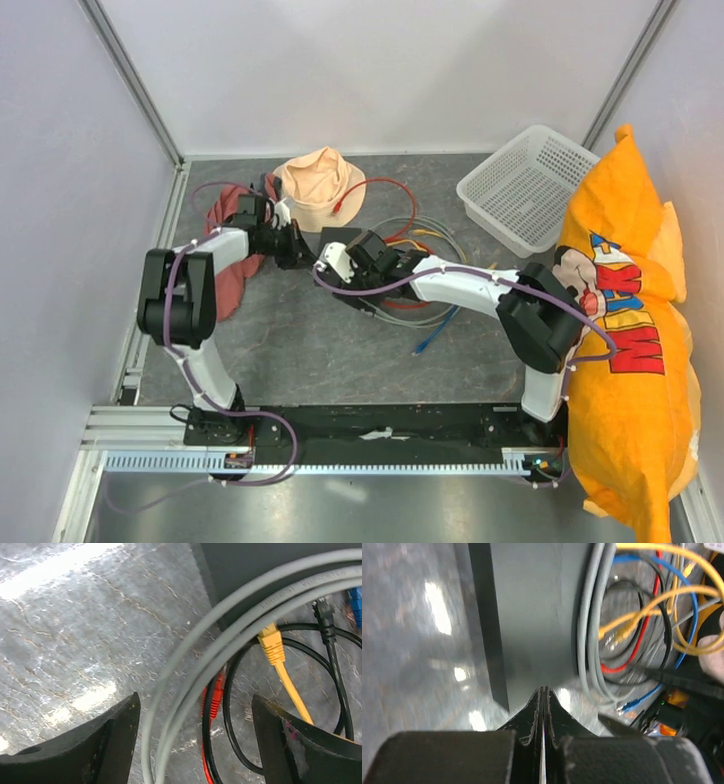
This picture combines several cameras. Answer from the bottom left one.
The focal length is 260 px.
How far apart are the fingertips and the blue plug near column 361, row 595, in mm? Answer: 136mm
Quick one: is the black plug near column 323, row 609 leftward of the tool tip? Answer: Nope
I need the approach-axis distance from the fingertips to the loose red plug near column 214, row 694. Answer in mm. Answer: 23mm
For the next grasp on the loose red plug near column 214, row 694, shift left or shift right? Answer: Right
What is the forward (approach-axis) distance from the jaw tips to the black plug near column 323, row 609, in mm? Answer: 62mm
